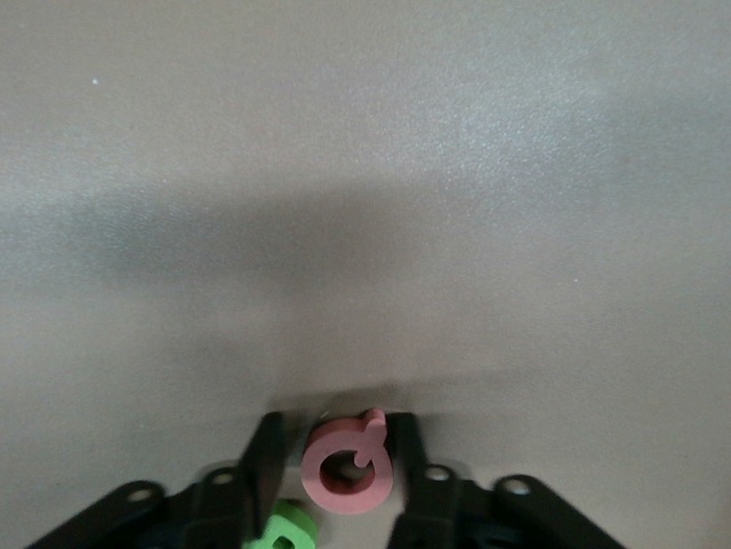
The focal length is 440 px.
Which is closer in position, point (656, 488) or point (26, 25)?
point (26, 25)

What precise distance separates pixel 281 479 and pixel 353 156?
0.113 meters

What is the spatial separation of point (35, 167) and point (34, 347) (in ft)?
0.200

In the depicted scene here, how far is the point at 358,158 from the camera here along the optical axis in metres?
0.138

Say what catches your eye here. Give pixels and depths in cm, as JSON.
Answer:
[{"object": "green letter", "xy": [286, 528], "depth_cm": 15.5}]

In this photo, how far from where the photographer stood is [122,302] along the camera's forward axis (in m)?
0.148

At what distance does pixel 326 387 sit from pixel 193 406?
0.048m

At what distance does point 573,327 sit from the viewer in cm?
14.8

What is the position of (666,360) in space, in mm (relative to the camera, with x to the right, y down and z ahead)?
(102, 29, 150)

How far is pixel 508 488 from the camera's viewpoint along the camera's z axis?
0.347 feet

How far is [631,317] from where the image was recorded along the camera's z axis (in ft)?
0.482

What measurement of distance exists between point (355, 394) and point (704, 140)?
0.138 m

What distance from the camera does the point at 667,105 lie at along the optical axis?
134 millimetres

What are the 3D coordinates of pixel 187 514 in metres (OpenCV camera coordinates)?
(-0.044, 0.058, 0.107)

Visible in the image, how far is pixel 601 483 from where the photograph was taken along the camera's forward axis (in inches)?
6.26

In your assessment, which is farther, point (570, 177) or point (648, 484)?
point (648, 484)

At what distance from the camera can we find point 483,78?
0.435ft
